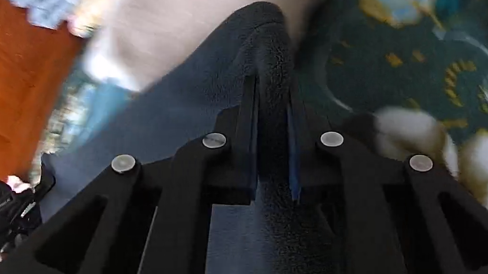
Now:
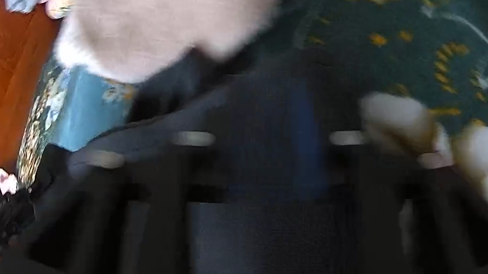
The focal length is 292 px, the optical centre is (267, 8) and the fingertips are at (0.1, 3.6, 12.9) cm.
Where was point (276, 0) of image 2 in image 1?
[302, 25]
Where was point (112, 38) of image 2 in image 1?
[146, 56]
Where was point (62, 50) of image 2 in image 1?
[96, 65]
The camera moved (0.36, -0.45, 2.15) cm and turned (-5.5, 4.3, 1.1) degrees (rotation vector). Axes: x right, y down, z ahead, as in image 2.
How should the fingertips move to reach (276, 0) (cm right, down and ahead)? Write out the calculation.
Match in image 1: (302, 25)
Lens distortion: small
Without the rotation = (302, 25) rotated by (5.5, -4.3, -1.1) degrees = (280, -4)
Parallax in x = 280 − 276 = 4 px, too small to triangulate
Estimated depth ≈ 24.6 cm
Right of the camera = (x − centre x) × depth / focal length = (276 − 267) × 24.6 / 292 = 0.8 cm
Down from the camera = (y − centre y) × depth / focal length = (0 − 8) × 24.6 / 292 = -0.7 cm
Offset = (right, down, depth) − fingertips = (0.8, -0.7, 24.6) − (0.1, 3.6, 12.9) = (0.7, -4.3, 11.7) cm
Between the fingers? no
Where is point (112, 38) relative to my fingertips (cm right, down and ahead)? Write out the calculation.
Match in image 1: (146, 56)
Lens distortion: too large to triangulate
Estimated depth ≈ 25.1 cm
Right of the camera ≈ -14.9 cm
Down from the camera ≈ 2.8 cm
Offset = (right, down, depth) − fingertips = (-14.9, 2.8, 25.1) − (0.1, 3.6, 12.9) = (-15.0, -0.8, 12.2) cm
Between the fingers? no
